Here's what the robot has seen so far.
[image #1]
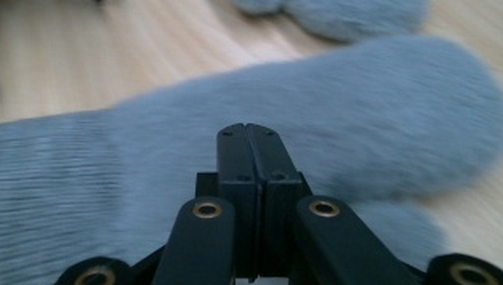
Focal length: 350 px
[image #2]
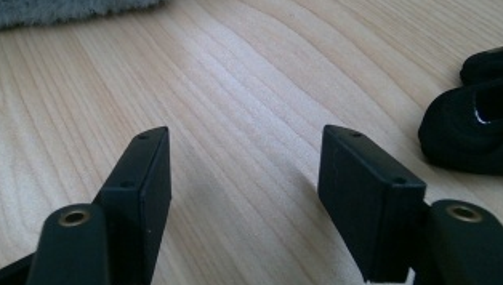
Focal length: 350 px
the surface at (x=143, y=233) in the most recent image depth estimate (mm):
68
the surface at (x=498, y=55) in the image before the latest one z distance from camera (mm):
204
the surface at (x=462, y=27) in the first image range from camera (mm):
214
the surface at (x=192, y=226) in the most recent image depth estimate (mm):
109
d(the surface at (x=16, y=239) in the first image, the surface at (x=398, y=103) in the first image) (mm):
170
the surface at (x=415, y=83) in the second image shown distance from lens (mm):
138
